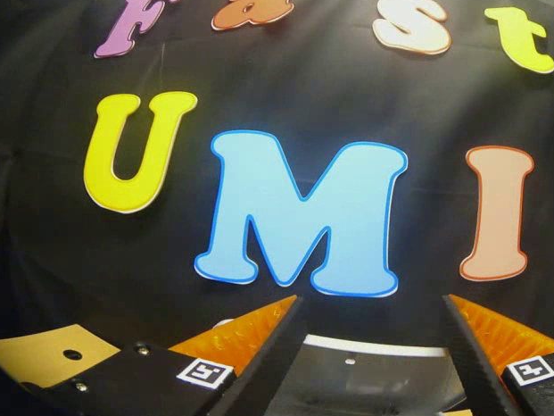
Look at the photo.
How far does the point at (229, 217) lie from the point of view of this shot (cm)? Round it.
50 cm
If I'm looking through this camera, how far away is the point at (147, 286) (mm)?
537 mm
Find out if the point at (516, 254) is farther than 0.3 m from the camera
yep
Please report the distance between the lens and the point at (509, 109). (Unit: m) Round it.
0.40 m
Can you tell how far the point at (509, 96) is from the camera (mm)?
397 mm
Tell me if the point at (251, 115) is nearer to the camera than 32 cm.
nope
